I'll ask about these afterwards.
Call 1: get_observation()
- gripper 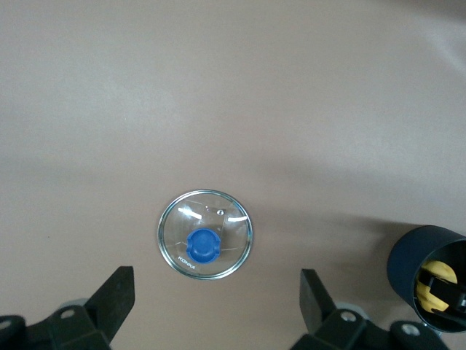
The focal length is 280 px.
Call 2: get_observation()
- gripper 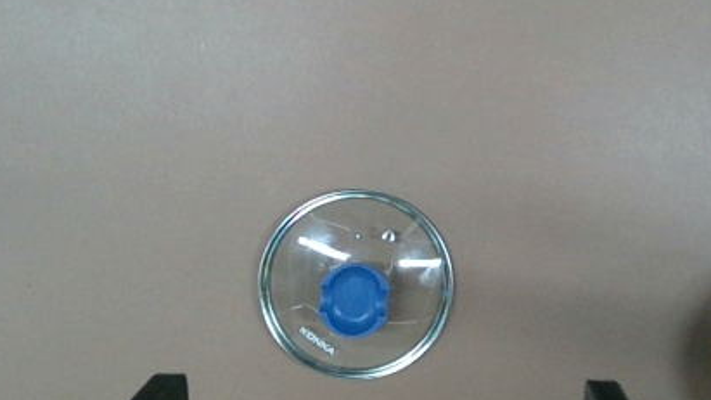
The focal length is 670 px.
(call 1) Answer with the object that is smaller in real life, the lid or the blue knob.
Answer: The blue knob.
